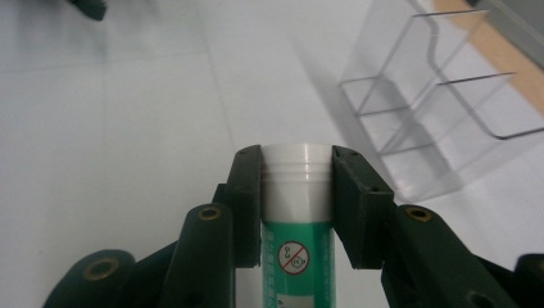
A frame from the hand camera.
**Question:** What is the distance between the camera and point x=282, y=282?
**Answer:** It's 9 cm away.

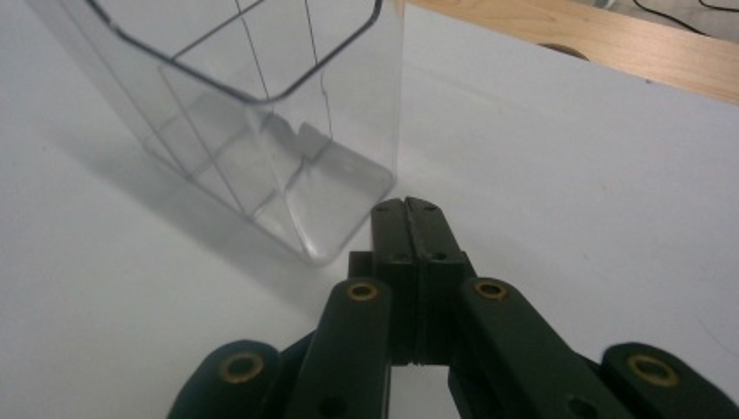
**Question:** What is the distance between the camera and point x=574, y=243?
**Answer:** It's 16 cm away.

